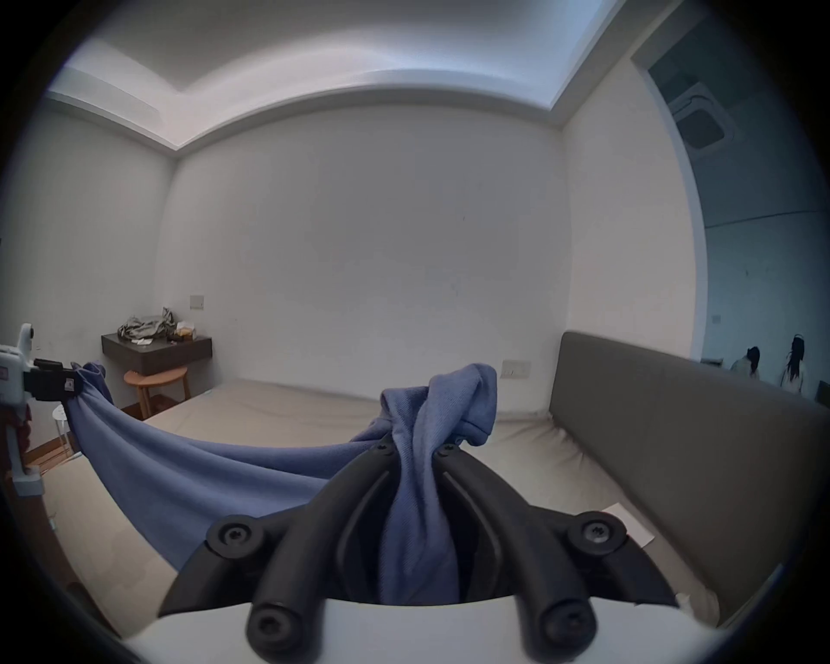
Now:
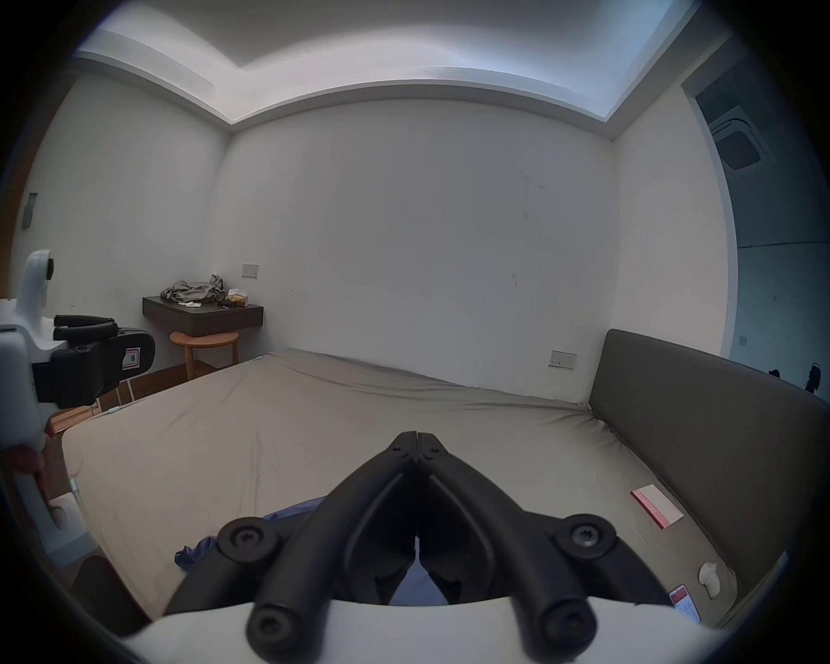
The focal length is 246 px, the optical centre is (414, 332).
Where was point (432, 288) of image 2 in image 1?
[369, 308]
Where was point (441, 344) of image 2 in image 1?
[383, 365]
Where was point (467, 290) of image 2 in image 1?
[404, 307]
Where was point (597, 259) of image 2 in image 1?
[546, 259]
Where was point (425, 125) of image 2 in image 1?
[357, 136]
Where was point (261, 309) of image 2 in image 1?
[209, 340]
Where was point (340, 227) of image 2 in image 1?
[275, 251]
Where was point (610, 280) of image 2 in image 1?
[562, 280]
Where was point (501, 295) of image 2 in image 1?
[442, 308]
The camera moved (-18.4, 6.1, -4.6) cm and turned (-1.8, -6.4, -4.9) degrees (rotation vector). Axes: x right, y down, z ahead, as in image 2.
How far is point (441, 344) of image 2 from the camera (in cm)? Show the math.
In image 1: (383, 365)
Lens distortion: small
Corrected for the turn = (383, 365) rotated by (1.8, 6.4, 4.9) degrees = (408, 355)
Shift in x = 408 - 441 = -33 px
Pixels from centre = 408 - 414 = -6 px
Depth = (focal length · move right - pixels from centre · move ahead) / shift = (246 · (-18.4) - (-6) · (-4.6)) / (-33) = (-4526.4 - 27.6) / (-33) = -4554 / (-33) = 138.0 cm
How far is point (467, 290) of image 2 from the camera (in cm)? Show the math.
In image 1: (404, 307)
Lens distortion: small
Corrected for the turn = (404, 307) rotated by (1.8, 6.4, 4.9) degrees = (434, 300)
Shift in x = 434 - 467 = -33 px
Pixels from centre = 434 - 414 = 20 px
Depth = (focal length · move right - pixels from centre · move ahead) / shift = (246 · (-18.4) - 20 · (-4.6)) / (-33) = (-4526.4 - (-92)) / (-33) = -4434.4 / (-33) = 134.4 cm
